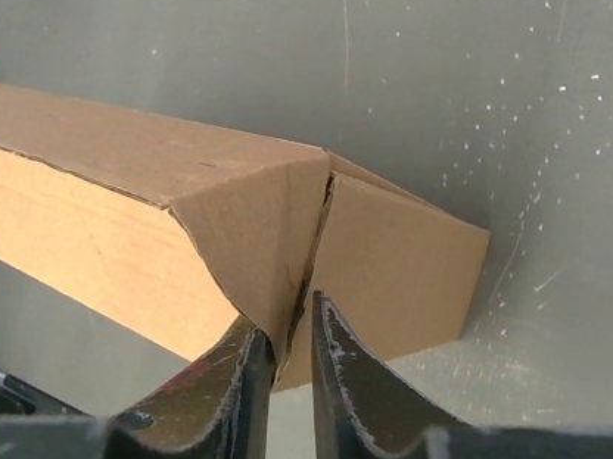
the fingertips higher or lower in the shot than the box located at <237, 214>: Lower.
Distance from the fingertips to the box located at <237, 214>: 30 mm.
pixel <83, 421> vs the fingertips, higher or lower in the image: Lower.
